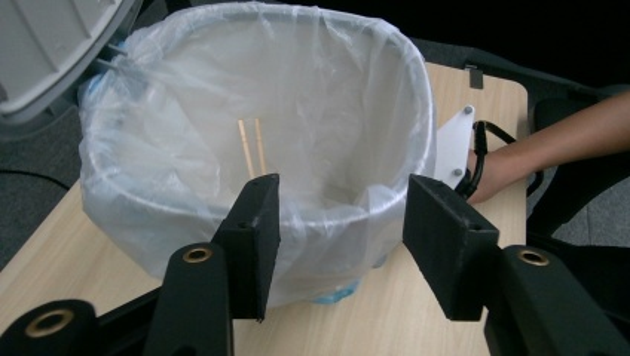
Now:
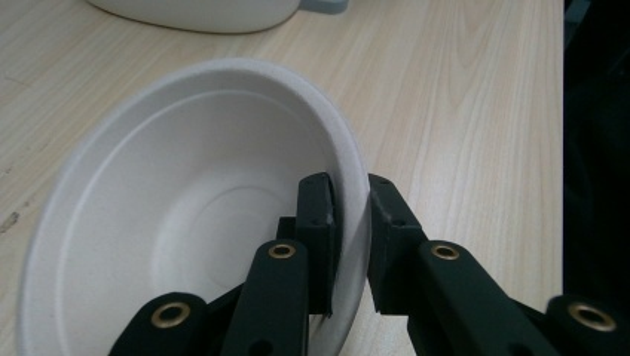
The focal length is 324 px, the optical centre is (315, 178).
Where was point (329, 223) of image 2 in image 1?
on the gripper
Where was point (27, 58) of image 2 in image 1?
hidden
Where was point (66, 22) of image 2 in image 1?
hidden
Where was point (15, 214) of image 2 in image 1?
out of view
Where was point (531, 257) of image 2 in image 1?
out of view
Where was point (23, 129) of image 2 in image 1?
out of view
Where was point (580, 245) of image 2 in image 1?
out of view
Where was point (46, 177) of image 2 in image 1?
out of view
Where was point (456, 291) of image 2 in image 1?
on the gripper
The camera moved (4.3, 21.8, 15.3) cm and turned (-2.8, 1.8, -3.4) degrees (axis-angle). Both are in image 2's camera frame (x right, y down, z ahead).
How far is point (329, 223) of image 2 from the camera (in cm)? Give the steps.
Match in image 1: it moves with the camera, so can't triangulate
Estimated depth ≈ 7.8 cm
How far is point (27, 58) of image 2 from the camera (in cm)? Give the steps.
Match in image 1: hidden, so can't triangulate
Estimated depth ≈ 20.6 cm
